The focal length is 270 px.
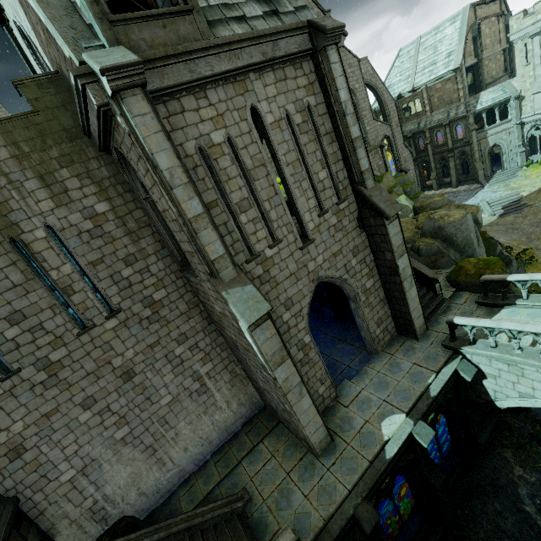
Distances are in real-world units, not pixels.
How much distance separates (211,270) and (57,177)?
5.95m

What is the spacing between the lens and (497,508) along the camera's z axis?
1099cm

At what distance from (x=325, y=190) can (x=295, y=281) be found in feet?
11.6

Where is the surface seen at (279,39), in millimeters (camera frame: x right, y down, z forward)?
(267, -6944, 8125)

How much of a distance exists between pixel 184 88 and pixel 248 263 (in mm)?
4986

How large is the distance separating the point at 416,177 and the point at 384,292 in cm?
3359

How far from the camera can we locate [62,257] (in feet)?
28.8

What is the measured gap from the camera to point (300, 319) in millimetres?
9844

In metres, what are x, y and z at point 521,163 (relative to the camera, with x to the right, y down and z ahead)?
(32.36, -13.76, 34.81)

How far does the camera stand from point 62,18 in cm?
592

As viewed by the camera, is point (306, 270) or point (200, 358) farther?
point (200, 358)

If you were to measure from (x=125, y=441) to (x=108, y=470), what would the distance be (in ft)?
3.31

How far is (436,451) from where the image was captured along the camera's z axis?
12844 millimetres

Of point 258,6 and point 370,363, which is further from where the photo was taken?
point 370,363

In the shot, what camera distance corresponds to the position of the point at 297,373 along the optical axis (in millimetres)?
8625

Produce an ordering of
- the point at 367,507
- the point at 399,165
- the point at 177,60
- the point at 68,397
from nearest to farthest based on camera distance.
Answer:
1. the point at 177,60
2. the point at 367,507
3. the point at 68,397
4. the point at 399,165

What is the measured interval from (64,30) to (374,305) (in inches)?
507

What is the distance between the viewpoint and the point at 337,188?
1021 centimetres

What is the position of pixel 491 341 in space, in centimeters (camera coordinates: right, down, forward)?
(799, 255, 977)

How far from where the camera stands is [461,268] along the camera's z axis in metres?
14.1

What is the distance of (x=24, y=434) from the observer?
8.55 metres

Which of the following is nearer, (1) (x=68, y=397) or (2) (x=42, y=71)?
(1) (x=68, y=397)

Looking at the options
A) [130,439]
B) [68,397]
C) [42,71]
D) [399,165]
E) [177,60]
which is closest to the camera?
[177,60]
